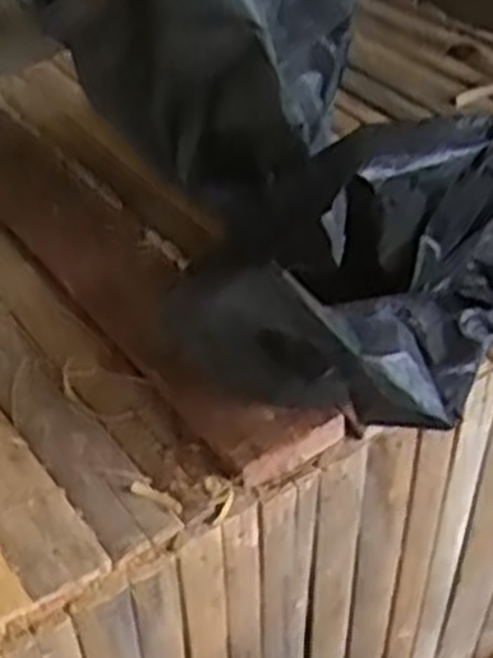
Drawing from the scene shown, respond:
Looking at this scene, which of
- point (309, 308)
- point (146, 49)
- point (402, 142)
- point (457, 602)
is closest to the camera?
point (309, 308)

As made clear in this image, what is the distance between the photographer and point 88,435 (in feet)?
1.57

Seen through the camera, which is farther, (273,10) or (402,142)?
(273,10)

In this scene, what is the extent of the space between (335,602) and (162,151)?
28.1 centimetres

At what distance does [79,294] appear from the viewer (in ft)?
1.84

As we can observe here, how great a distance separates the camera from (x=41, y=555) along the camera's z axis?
42.6 centimetres

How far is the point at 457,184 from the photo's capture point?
0.46 m

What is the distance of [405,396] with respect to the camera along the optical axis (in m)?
0.39

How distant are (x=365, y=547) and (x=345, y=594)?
0.04 m

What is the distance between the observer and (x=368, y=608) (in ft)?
1.96

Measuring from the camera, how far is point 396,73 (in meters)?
0.74

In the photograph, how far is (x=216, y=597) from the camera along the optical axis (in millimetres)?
476

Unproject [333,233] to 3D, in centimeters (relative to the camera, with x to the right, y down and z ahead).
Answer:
(3.6, -3.9, 41.0)

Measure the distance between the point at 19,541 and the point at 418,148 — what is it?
0.821 ft

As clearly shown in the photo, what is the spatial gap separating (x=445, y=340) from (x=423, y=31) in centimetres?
41.5

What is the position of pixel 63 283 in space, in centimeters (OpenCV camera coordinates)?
(-10.8, -2.7, 57.0)

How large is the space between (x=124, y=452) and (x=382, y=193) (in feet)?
0.57

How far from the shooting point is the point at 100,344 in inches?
20.63

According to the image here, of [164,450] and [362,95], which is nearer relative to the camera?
[164,450]

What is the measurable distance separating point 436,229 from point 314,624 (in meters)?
0.24

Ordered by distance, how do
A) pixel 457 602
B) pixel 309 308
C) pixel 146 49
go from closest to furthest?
1. pixel 309 308
2. pixel 146 49
3. pixel 457 602

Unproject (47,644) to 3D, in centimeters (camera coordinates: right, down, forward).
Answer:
(-8.8, 14.0, 41.1)

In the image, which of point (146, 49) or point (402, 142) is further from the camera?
point (146, 49)
